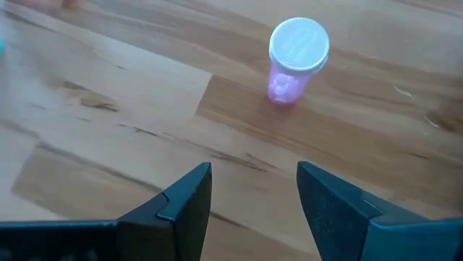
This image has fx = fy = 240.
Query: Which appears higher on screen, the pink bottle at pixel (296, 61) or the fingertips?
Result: The pink bottle at pixel (296, 61)
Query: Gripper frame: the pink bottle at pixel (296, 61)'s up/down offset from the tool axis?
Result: 4.8 centimetres up
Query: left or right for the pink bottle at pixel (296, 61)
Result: Right
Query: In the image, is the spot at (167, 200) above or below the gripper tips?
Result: Below
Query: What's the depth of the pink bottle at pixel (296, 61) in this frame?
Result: About 10.5 centimetres
